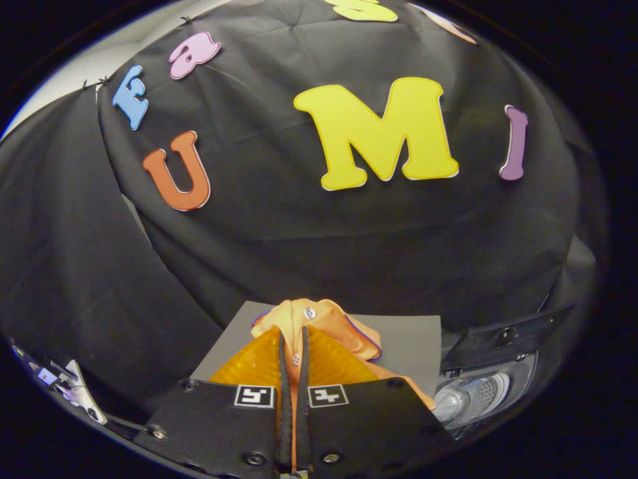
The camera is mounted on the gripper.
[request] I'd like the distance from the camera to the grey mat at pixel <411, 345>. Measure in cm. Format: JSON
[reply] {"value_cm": 25.9}
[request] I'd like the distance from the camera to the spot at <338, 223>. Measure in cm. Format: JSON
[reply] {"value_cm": 62.0}
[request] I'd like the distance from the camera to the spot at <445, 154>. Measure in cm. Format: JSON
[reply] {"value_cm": 42.4}
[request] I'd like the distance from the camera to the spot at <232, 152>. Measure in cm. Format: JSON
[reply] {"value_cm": 52.6}
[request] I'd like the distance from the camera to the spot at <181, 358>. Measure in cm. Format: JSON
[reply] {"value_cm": 72.5}
